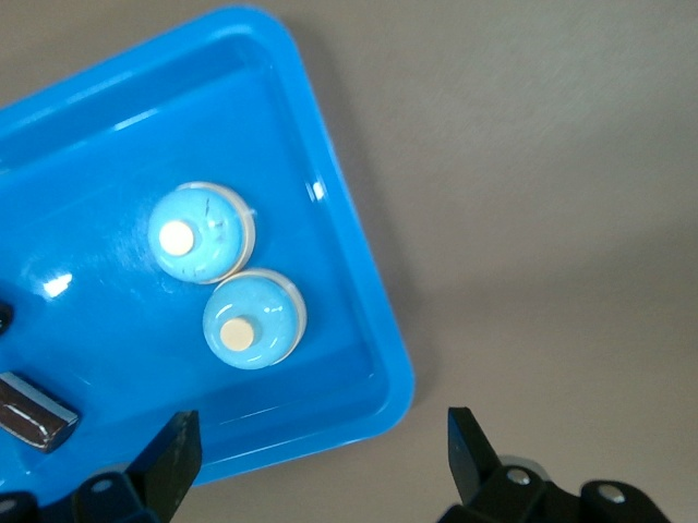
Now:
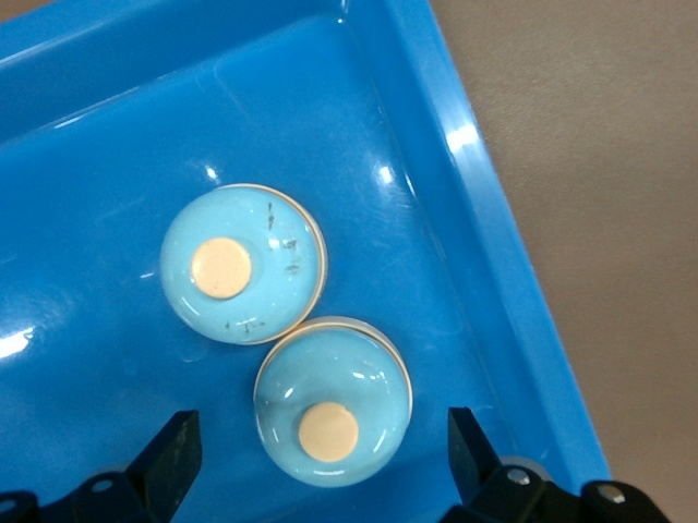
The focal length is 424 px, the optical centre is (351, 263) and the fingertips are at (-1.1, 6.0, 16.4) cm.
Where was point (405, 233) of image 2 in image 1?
[304, 216]
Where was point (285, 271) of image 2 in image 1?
[215, 241]
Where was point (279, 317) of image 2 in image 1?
[214, 268]
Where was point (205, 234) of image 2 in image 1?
[169, 218]
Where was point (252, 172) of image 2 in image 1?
[210, 172]
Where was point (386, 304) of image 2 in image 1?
[295, 260]
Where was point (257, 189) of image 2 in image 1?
[205, 188]
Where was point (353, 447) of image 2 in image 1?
[251, 343]
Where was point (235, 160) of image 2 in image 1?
[197, 164]
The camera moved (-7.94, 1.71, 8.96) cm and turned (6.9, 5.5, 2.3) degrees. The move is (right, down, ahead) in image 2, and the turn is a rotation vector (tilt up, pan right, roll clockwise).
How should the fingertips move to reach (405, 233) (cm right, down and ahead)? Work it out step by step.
Match in image 1: (304, 216)
Lens distortion: small
Without the rotation = (304, 216) rotated by (-6.9, -5.5, -2.3) degrees = (262, 270)
Shift in x = 262 − 405 = -143 px
Pixels from centre = 262 − 351 = -89 px
Depth = (focal length × move right − pixels from centre × move ahead) / shift = (424 × (-7.94) − (-89) × 8.96) / (-143) = (-3366.56 − (-797.44)) / (-143) = -2569.12 / (-143) = 18.0 cm
Right of the camera = (x − centre x) × depth / focal length = (405 − 351) × 18.0 / 424 = 2.3 cm
Down from the camera = (y − centre y) × depth / focal length = (233 − 263) × 18.0 / 424 = -1.3 cm
Offset = (right, down, depth) − fingertips = (2.3, -1.3, 18.0) − (-1.1, 6.0, 16.4) = (3.4, -7.3, 1.6) cm
Between the fingers? no
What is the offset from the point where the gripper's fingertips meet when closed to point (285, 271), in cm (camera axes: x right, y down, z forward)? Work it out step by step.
Match in image 1: (215, 241)
Lens distortion: small
Without the rotation = (215, 241) rotated by (-6.9, -5.5, -2.3) degrees = (168, 299)
Shift in x = 168 − 285 = -117 px
Pixels from centre = 168 − 351 = -183 px
Depth = (focal length × move right − pixels from centre × move ahead) / shift = (424 × (-7.94) − (-183) × 8.96) / (-117) = (-3366.56 − (-1639.68)) / (-117) = -1726.88 / (-117) = 14.8 cm
Right of the camera = (x − centre x) × depth / focal length = (285 − 351) × 14.8 / 424 = -2.3 cm
Down from the camera = (y − centre y) × depth / focal length = (271 − 263) × 14.8 / 424 = 0.3 cm
Offset = (right, down, depth) − fingertips = (-2.3, 0.3, 14.8) − (-1.1, 6.0, 16.4) = (-1.2, -5.7, -1.6) cm
Between the fingers? no
